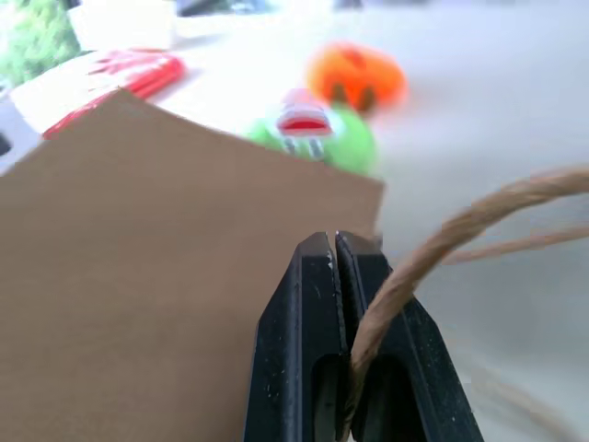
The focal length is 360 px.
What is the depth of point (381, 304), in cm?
6.1
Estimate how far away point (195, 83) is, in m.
0.463
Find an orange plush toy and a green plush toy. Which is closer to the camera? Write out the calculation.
Orange plush toy: at (351, 74), depth ≈ 31.9 cm
Green plush toy: at (311, 131), depth ≈ 25.0 cm
Comparison: 25.0 < 31.9
Closer to the camera: green plush toy
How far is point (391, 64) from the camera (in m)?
0.333
